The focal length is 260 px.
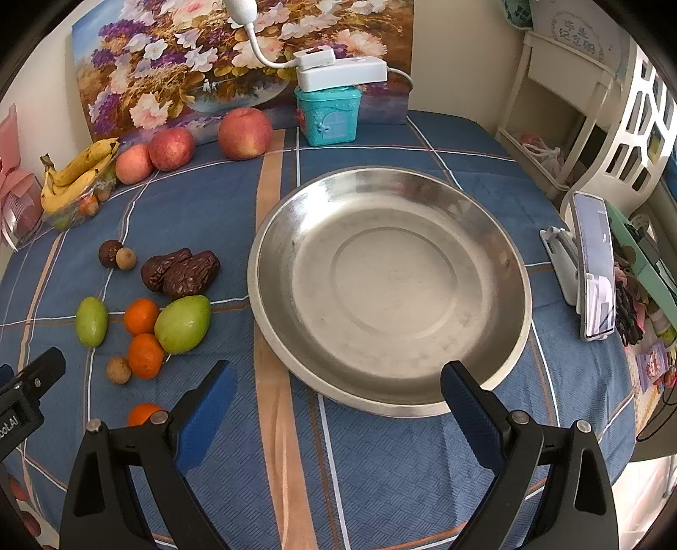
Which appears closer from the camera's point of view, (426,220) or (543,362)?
(543,362)

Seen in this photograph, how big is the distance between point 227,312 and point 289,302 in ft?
0.181

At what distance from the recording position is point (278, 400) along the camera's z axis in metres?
0.169

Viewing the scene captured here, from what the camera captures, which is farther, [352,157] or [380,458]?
[352,157]

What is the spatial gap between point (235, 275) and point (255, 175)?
142 mm

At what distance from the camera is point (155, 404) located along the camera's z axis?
0.521 ft

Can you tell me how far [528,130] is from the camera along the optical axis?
382 mm

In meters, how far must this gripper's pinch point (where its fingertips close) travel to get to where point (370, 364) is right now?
0.060

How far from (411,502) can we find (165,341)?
0.696ft

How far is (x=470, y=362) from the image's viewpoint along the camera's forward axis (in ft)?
0.576

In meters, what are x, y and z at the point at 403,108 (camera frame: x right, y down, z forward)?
(0.113, -0.310, 0.354)

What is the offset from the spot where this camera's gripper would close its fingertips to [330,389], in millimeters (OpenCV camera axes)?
(-5, 21, 14)

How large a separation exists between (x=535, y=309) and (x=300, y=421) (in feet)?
0.783

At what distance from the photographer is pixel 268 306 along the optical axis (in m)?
0.176

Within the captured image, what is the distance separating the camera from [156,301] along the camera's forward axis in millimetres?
204

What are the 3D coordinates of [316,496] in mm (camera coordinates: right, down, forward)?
(-14, 139, 134)

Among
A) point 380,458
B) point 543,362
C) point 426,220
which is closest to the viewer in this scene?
point 380,458

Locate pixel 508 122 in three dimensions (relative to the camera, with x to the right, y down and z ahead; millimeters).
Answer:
(381, -373, 393)

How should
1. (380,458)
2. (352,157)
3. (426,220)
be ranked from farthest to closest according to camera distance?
(352,157) > (426,220) > (380,458)

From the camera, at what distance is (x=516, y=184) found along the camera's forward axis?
12.15 inches

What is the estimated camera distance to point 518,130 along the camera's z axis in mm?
400

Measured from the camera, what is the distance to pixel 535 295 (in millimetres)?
213

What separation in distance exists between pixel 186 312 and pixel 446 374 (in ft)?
0.571

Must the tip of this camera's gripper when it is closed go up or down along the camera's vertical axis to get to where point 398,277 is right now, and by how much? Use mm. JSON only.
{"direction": "up", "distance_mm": 47}

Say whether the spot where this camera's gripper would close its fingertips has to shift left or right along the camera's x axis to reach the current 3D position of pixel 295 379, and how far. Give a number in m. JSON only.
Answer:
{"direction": "left", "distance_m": 0.031}

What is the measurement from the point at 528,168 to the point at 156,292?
63.6 centimetres
